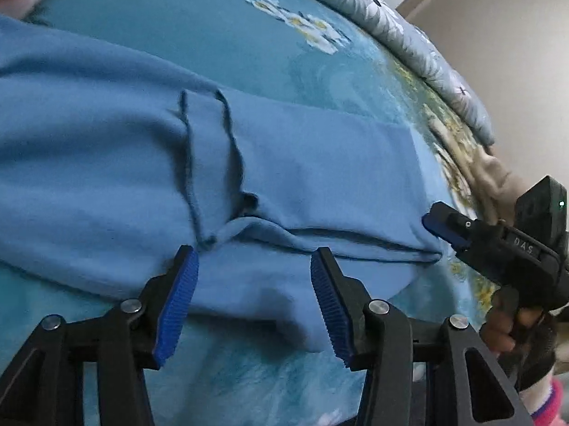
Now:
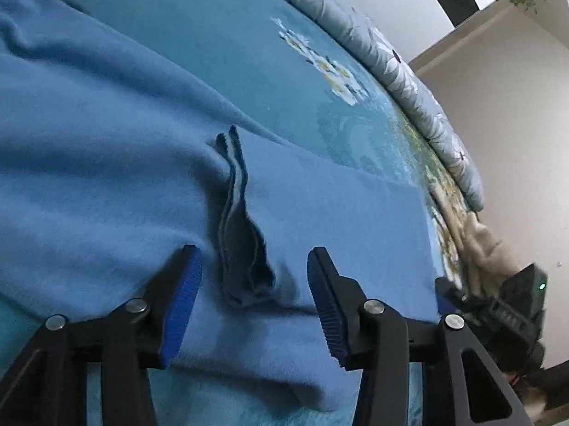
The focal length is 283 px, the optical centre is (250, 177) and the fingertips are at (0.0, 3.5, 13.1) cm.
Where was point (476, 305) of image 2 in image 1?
[483, 232]
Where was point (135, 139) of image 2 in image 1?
[97, 118]
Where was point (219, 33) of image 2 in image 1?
[181, 11]
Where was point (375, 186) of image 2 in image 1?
[362, 127]
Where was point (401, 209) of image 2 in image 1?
[395, 147]
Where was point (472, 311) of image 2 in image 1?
[477, 238]
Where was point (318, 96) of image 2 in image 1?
[291, 50]
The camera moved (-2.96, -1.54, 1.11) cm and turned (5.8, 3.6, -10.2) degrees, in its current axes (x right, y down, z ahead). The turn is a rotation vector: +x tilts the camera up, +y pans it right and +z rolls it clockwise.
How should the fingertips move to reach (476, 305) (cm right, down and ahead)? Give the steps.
Match in image 1: (483, 232)
Lens distortion: too large to triangulate
Depth ≈ 19.2 cm
Right of the camera ≈ 22.6 cm
Down from the camera ≈ 12.8 cm
Offset = (right, down, depth) - fingertips = (22.6, 12.8, 19.2) - (0.0, 3.5, 13.1) = (22.6, 9.3, 6.1) cm
Would closing now pinch that exact spot? no
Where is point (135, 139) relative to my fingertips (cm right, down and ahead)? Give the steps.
Match in image 1: (97, 118)
Lens distortion: too large to triangulate
Depth ≈ 11.2 cm
Right of the camera ≈ -4.9 cm
Down from the camera ≈ -1.6 cm
Offset = (right, down, depth) - fingertips = (-4.9, -1.6, 11.2) - (0.0, 3.5, 13.1) = (-4.9, -5.1, -1.9) cm
Would closing now pinch that exact spot? no
